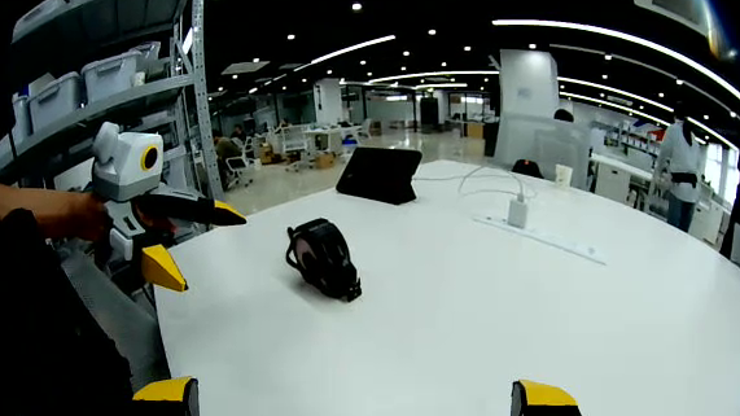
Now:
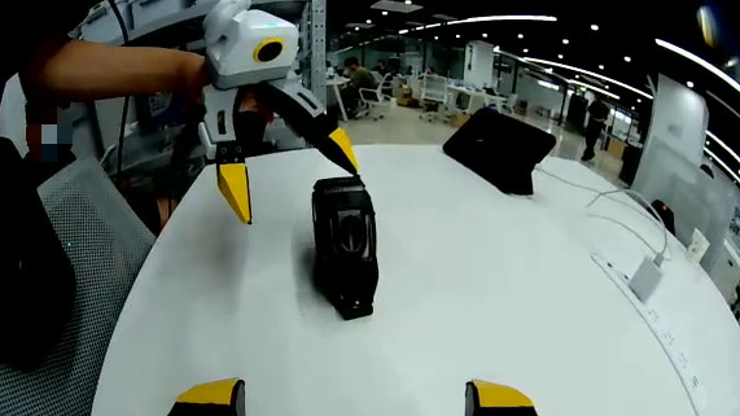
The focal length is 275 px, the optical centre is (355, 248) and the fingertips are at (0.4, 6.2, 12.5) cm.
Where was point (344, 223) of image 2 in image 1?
[330, 242]
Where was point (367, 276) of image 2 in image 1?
[351, 271]
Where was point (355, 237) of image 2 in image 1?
[341, 247]
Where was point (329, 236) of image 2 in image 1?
[325, 254]
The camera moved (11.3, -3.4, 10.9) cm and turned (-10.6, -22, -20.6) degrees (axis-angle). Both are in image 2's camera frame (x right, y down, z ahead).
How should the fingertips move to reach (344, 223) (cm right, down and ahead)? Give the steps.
In image 1: (330, 242)
Lens distortion: small
Corrected for the turn = (330, 242) rotated by (10.6, 22, 20.6) degrees = (450, 200)
Shift in x = 450 − 344 = 106 px
Pixels from centre = 450 − 355 = 95 px
Depth = (focal length × move right − pixels from centre × move ahead) ÷ shift = (275 × 11.3 − 95 × 10.9) ÷ 106 = (3107.5 − 1035.5) ÷ 106 = 2072 ÷ 106 = 19.5 cm
Right of the camera = (x − centre x) × depth ÷ focal length = (344 − 355) × 19.5 ÷ 275 = -0.8 cm
Down from the camera = (y − centre y) × depth ÷ focal length = (223 − 248) × 19.5 ÷ 275 = -1.8 cm
From the fingertips = (right, down, depth) − fingertips = (-0.8, -1.8, 19.5) − (0.4, 6.2, 12.5) = (-1.2, -8.0, 7.0) cm
Would the fingertips close on that exact spot? no
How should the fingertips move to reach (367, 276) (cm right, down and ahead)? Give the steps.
In image 1: (351, 271)
Lens distortion: small
Corrected for the turn = (351, 271) rotated by (10.6, 22, 20.6) degrees = (460, 237)
Shift in x = 460 − 367 = 93 px
Pixels from centre = 460 − 355 = 105 px
Depth = (focal length × move right − pixels from centre × move ahead) ÷ shift = (275 × 11.3 − 105 × 10.9) ÷ 93 = (3107.5 − 1144.5) ÷ 93 = 1963 ÷ 93 = 21.1 cm
Right of the camera = (x − centre x) × depth ÷ focal length = (367 − 355) × 21.1 ÷ 275 = 0.9 cm
Down from the camera = (y − centre y) × depth ÷ focal length = (276 − 248) × 21.1 ÷ 275 = 2.1 cm
From the fingertips = (right, down, depth) − fingertips = (0.9, 2.1, 21.1) − (0.4, 6.2, 12.5) = (0.5, -4.1, 8.6) cm
Would the fingertips close on that exact spot? no
